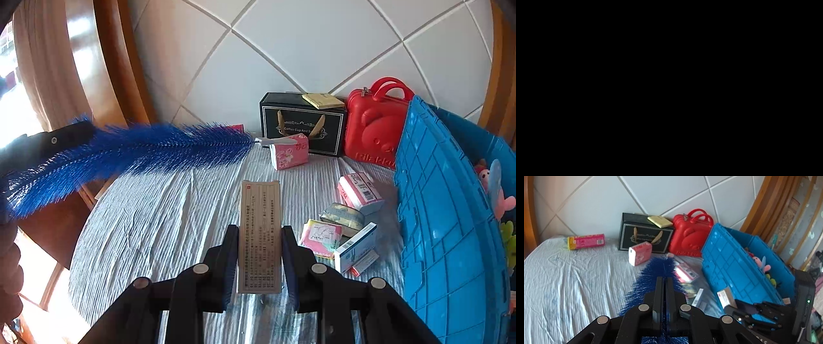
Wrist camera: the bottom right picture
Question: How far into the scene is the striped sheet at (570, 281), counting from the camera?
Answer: 45.2 cm

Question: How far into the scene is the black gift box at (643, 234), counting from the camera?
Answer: 69.3 cm

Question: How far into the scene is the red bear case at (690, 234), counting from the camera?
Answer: 73.5 cm

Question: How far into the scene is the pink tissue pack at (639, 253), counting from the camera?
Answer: 64.1 cm

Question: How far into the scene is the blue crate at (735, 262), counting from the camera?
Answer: 49.0 cm

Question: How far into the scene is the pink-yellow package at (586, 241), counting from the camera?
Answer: 61.0 cm

